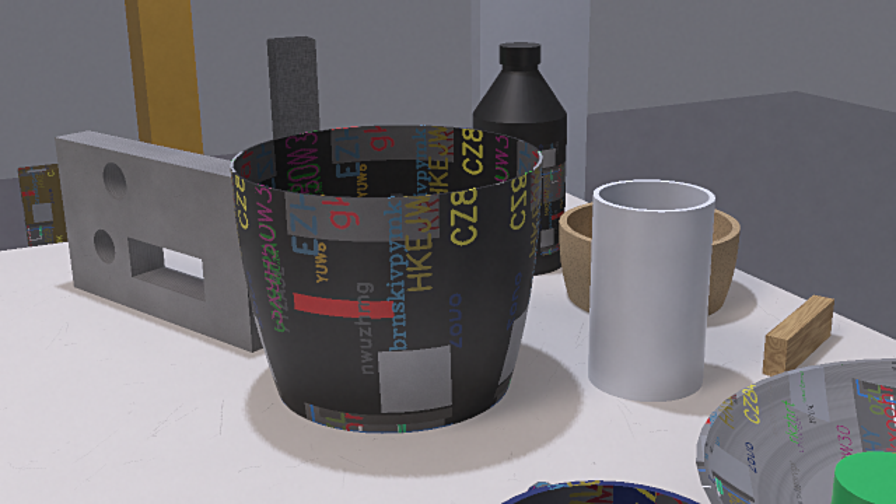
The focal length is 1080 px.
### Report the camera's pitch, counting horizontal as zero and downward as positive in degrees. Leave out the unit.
18

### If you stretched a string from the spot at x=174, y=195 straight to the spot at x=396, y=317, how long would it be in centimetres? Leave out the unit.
21.9

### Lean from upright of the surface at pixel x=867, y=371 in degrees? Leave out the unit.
47

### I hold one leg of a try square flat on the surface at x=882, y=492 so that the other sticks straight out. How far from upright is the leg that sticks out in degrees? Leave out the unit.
0

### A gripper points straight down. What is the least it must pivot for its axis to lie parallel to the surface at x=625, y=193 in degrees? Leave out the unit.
0

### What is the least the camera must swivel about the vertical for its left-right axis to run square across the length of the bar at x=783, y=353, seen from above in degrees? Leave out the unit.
37

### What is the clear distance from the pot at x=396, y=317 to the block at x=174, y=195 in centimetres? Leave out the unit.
1.1

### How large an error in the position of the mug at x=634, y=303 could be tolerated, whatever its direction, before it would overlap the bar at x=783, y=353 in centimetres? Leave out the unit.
3.6

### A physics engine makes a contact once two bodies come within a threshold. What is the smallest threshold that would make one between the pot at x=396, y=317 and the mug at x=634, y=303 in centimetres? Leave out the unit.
2.9

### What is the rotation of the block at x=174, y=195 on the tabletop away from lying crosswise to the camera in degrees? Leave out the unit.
39

